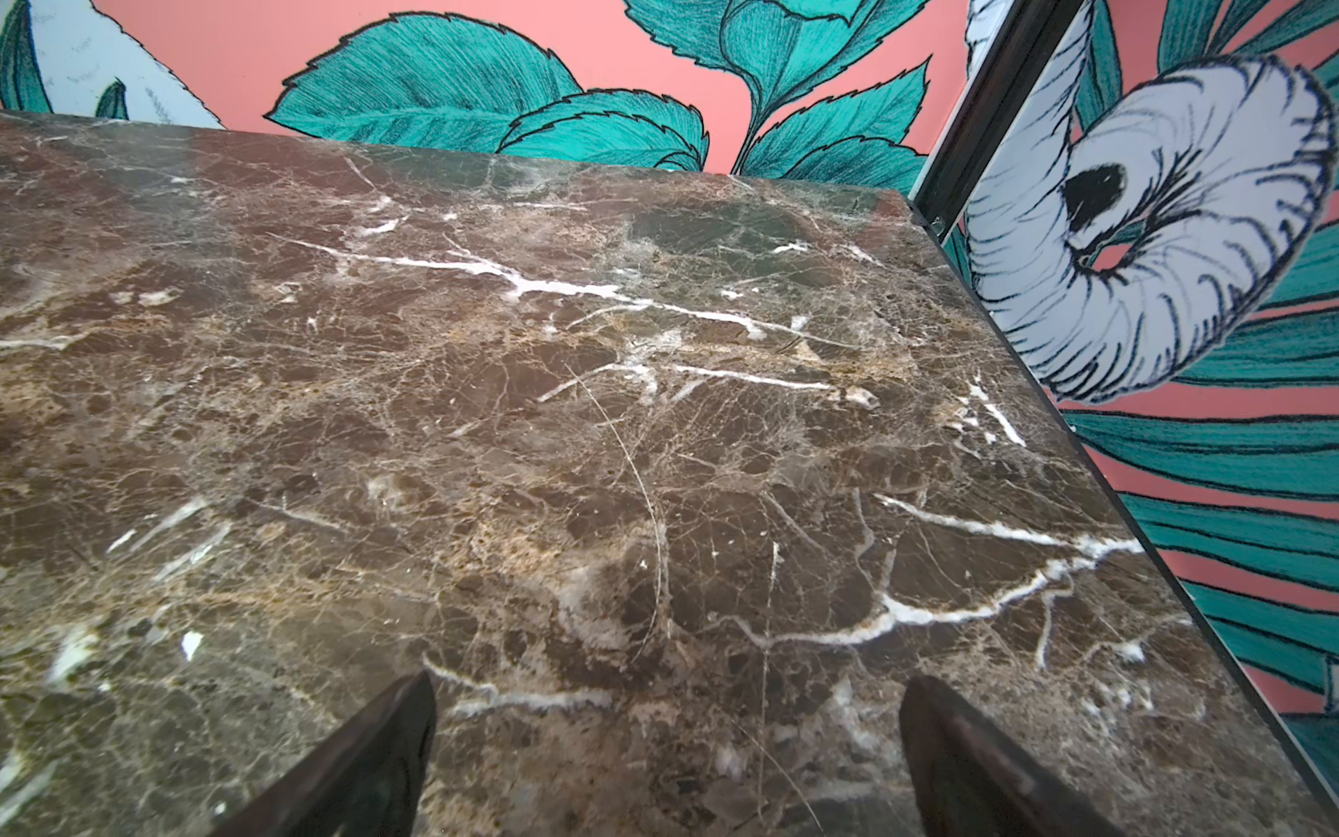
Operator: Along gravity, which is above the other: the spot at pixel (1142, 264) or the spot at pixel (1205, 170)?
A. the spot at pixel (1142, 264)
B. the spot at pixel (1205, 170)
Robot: B
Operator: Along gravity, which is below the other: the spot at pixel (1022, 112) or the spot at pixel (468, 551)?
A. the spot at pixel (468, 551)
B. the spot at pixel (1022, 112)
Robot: A
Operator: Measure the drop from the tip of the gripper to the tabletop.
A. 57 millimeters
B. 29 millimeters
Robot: A
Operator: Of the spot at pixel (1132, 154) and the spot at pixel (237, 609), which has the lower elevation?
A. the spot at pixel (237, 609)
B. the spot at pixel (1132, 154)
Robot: A
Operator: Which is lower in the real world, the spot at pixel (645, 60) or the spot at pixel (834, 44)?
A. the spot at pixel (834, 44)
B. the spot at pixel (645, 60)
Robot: B
